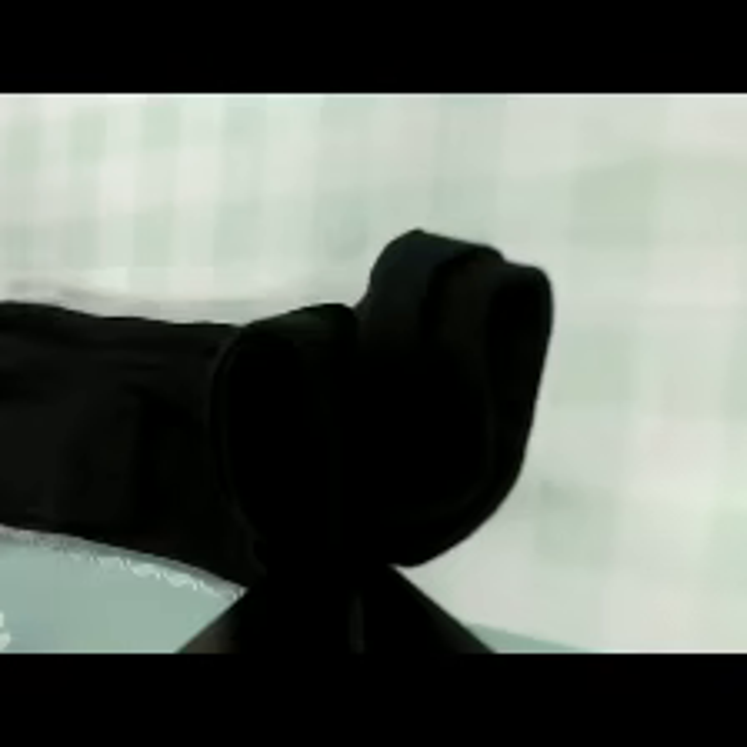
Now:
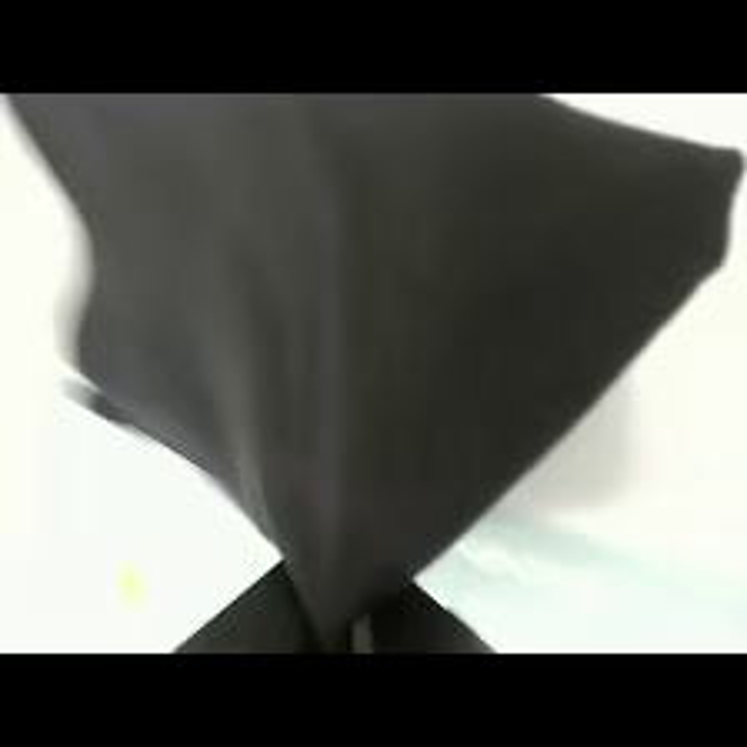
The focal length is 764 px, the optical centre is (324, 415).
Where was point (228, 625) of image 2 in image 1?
on the gripper
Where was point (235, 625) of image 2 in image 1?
on the gripper
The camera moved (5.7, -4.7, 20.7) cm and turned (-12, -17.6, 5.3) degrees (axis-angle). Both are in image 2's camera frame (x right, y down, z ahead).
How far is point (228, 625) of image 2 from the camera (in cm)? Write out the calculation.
Match in image 1: it moves with the camera, so can't triangulate
Depth by eye ≈ 14.2 cm
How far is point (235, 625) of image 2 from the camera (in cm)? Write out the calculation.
Match in image 1: it moves with the camera, so can't triangulate
Depth by eye ≈ 14.2 cm
